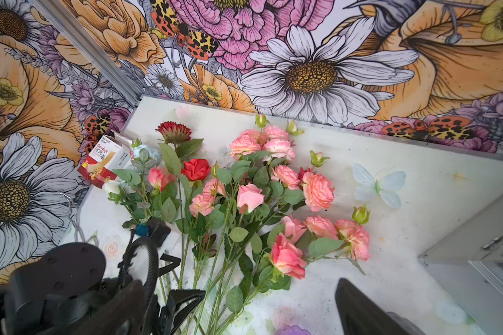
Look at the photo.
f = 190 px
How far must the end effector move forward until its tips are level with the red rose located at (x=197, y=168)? I'd say 38.5 cm.
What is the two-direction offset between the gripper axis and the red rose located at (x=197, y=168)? The gripper should go 11.1 cm left and 11.4 cm down.
